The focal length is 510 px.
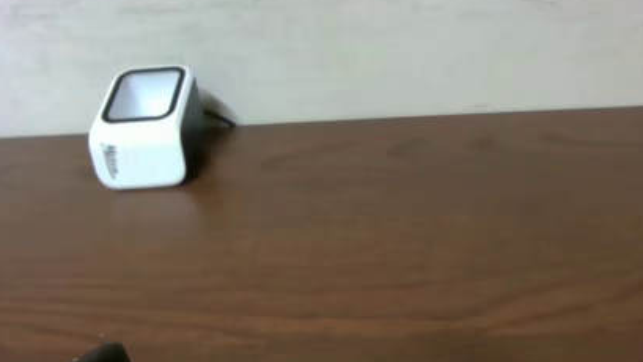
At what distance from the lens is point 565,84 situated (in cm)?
56.6

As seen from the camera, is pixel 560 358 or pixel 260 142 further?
pixel 260 142

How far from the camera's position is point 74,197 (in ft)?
1.727

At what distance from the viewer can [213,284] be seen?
383mm

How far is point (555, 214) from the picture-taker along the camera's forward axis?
403 mm

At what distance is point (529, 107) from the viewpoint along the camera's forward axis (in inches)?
23.04

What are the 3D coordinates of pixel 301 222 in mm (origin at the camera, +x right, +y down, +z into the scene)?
(-16, 36, 440)

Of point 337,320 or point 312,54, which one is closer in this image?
point 337,320

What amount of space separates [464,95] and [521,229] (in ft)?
0.784

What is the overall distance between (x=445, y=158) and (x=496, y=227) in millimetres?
125

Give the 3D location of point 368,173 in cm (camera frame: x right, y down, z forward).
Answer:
(4.8, -0.7, 50.1)

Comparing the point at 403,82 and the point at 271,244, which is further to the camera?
the point at 403,82

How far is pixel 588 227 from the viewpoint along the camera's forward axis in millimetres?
383

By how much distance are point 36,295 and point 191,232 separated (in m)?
0.118

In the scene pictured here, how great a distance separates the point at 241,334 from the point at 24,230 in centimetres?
26.3

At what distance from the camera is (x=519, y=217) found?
0.407m

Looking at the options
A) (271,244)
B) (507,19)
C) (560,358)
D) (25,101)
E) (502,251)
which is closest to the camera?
(560,358)

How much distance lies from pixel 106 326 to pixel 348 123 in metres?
0.349

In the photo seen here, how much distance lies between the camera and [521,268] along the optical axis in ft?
1.159

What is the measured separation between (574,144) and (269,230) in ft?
1.061

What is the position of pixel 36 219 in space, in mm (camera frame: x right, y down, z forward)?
(-258, 36, 498)

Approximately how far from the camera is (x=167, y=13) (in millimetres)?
587

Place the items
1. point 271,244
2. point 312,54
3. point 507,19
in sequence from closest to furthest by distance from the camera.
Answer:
point 271,244 → point 507,19 → point 312,54
